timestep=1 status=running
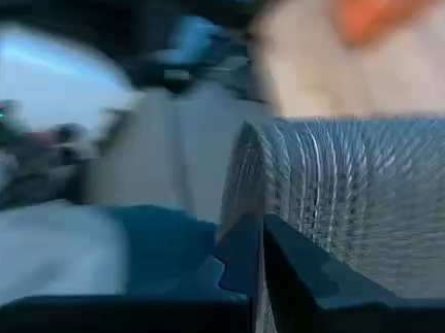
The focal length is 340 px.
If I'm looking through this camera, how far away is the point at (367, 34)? 516 millimetres
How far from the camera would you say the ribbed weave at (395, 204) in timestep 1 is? 141 millimetres
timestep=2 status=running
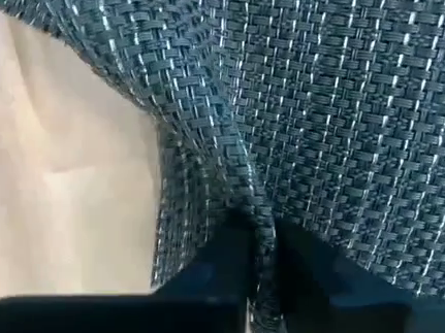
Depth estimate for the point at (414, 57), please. 83 millimetres
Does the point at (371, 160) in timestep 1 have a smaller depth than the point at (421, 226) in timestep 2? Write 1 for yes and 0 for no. 0
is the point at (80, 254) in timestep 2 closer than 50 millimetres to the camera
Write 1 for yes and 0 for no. 0
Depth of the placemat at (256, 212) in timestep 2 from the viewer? 89 millimetres
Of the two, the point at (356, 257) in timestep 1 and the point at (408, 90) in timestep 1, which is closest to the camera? The point at (356, 257) in timestep 1
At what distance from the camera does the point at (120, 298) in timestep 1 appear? 35 millimetres
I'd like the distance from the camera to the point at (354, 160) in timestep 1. 139 millimetres
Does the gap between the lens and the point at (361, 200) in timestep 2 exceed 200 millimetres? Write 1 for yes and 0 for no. 0
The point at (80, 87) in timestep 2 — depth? 82 millimetres
